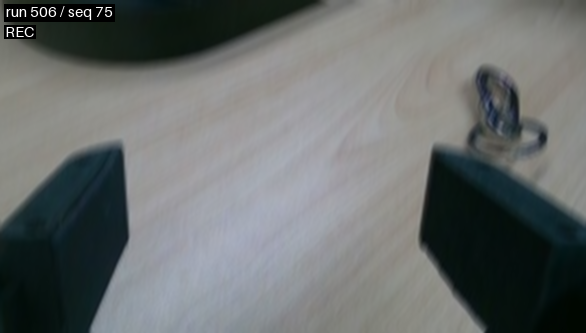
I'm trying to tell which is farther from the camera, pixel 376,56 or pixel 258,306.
pixel 376,56

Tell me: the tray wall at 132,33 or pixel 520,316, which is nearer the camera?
pixel 520,316

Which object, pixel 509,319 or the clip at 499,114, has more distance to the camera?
the clip at 499,114

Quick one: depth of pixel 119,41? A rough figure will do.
21 centimeters

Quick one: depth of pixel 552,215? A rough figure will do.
8 centimeters

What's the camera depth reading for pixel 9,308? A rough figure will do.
6 centimeters

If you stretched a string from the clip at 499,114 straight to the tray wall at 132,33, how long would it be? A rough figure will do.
17 centimeters

